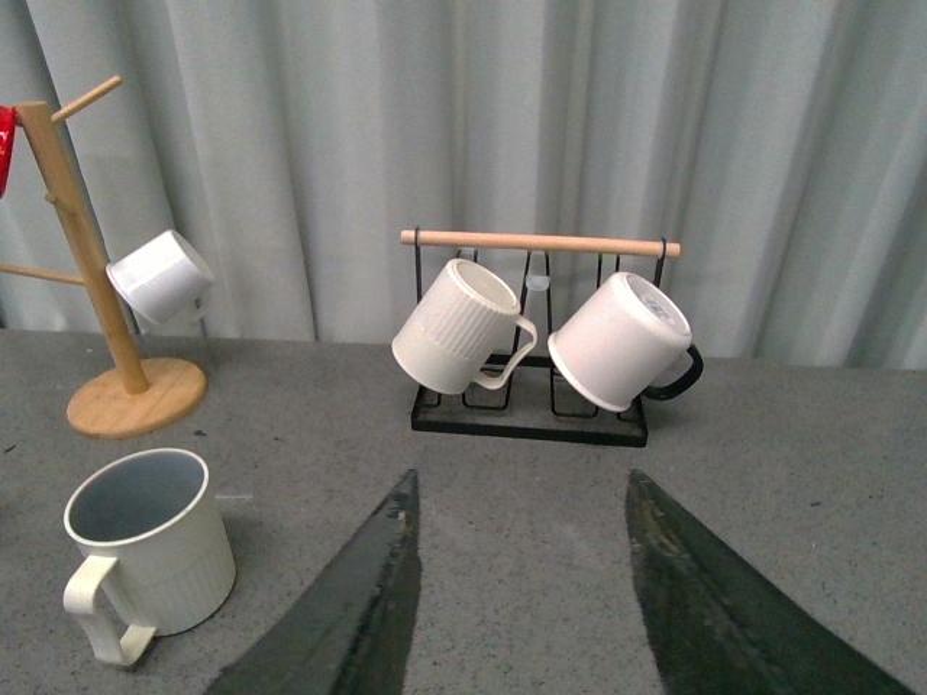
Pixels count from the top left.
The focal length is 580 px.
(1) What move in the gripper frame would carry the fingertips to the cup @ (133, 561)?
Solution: left 198 mm, down 198 mm, forward 148 mm
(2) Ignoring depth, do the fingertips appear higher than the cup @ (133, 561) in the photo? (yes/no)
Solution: yes
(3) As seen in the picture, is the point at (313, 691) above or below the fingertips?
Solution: below
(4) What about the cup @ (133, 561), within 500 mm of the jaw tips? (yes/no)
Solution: yes
